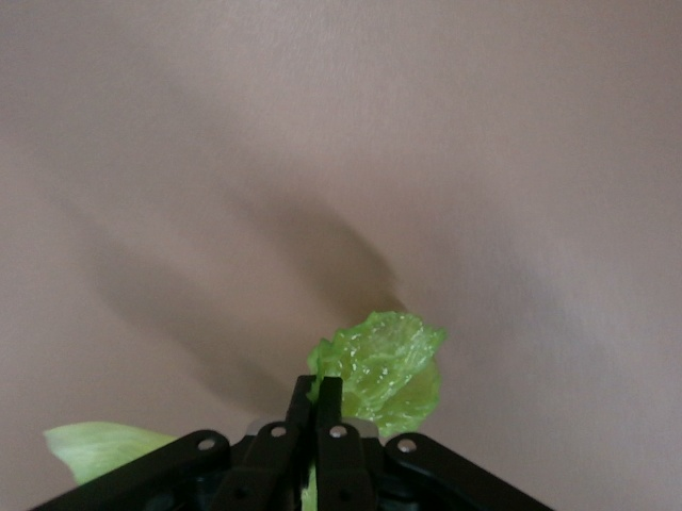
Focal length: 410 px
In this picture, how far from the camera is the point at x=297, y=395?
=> Its depth is about 14.5 cm.
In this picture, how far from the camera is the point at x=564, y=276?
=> Its depth is about 21.7 cm.
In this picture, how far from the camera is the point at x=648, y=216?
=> Its depth is about 20.7 cm.
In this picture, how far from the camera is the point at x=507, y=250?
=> Its depth is about 21.3 cm.
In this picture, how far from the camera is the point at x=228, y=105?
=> Its depth is about 19.5 cm.
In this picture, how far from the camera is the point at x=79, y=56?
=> Its depth is about 19.0 cm.
